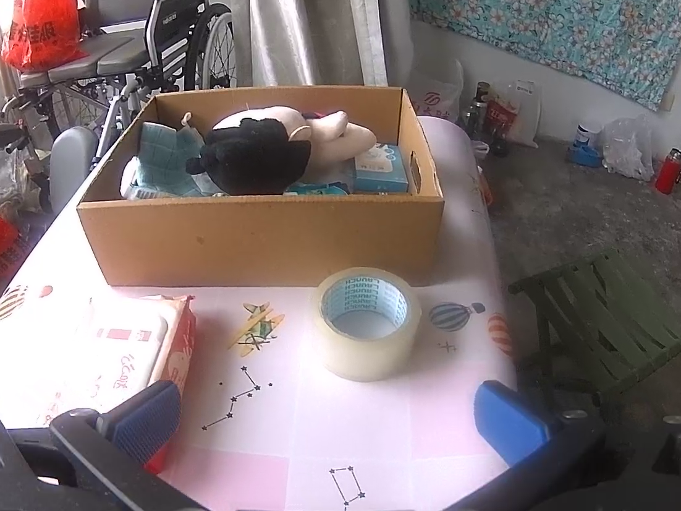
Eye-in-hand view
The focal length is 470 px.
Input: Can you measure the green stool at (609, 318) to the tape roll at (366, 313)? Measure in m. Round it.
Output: 0.53 m or so.
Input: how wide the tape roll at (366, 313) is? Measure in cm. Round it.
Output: It measures about 9 cm.
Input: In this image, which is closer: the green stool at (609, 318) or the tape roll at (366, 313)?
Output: That's the tape roll.
